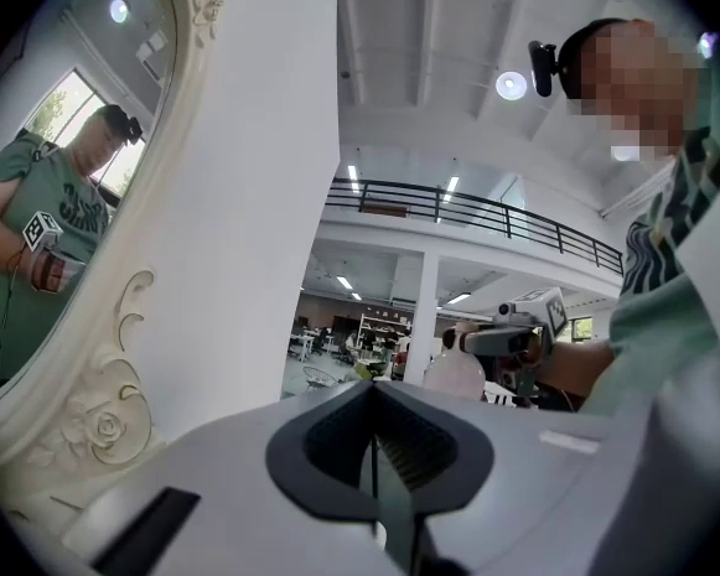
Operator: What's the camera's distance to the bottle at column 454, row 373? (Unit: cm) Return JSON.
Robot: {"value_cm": 19.8}
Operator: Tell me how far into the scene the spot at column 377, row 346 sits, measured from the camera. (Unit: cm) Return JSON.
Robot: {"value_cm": 588.9}
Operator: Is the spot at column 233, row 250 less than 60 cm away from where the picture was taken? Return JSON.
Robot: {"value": true}
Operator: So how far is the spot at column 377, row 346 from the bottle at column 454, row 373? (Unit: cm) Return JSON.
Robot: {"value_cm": 598.3}
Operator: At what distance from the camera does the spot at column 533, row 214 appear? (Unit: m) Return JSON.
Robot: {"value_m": 2.740}
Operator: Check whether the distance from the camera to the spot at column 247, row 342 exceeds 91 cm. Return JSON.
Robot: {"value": false}
